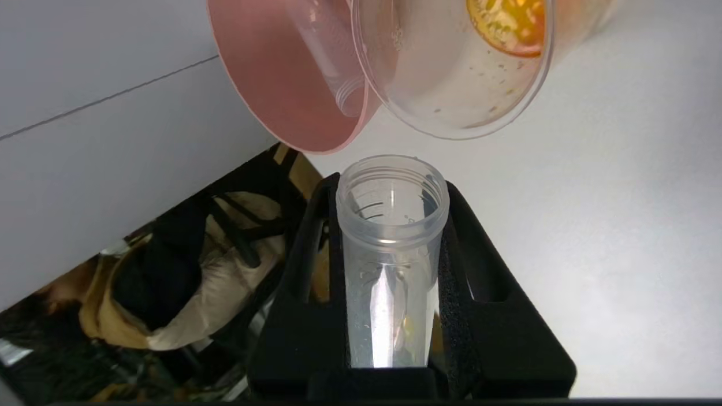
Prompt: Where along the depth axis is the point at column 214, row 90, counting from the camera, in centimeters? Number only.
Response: 49.9

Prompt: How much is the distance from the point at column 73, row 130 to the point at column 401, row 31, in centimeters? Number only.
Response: 34.2

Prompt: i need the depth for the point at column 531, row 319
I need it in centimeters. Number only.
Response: 7.4

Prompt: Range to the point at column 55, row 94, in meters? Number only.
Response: 0.322

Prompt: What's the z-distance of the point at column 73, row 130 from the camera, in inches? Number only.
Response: 14.6

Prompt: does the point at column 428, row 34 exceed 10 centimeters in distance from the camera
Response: Yes.

